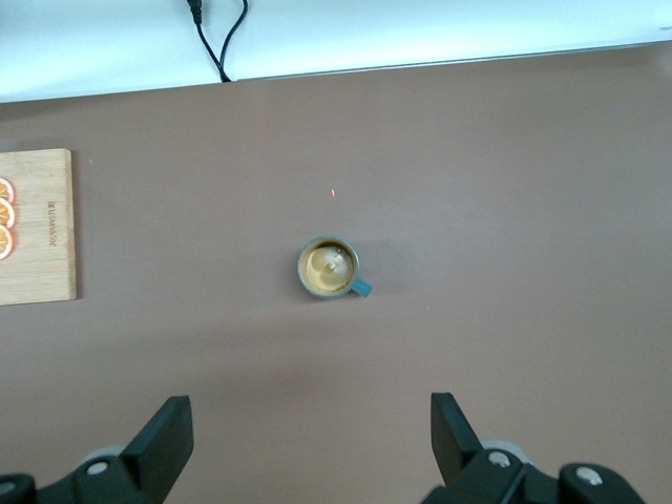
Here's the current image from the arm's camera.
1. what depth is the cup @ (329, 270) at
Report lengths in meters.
0.618 m
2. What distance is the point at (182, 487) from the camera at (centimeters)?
61.0 cm
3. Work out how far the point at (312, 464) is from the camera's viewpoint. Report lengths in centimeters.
61.0 cm
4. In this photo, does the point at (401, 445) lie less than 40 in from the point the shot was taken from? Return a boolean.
true
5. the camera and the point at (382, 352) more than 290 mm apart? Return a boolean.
true
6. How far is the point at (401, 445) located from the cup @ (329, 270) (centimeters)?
28.6 cm
